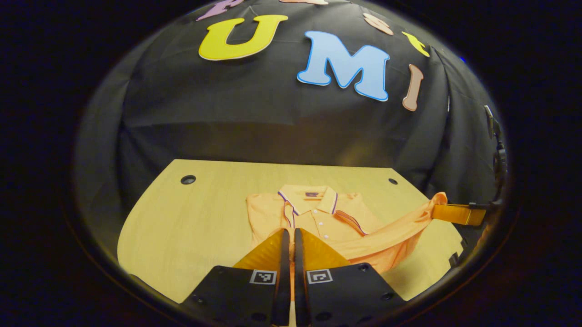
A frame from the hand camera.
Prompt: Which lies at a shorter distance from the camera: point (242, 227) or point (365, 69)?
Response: Point (242, 227) is closer to the camera.

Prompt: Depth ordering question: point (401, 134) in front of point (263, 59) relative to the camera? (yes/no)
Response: no

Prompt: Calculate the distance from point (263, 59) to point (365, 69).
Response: Best guess: 397 mm.

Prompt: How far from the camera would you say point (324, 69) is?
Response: Somewhere near 416 mm.

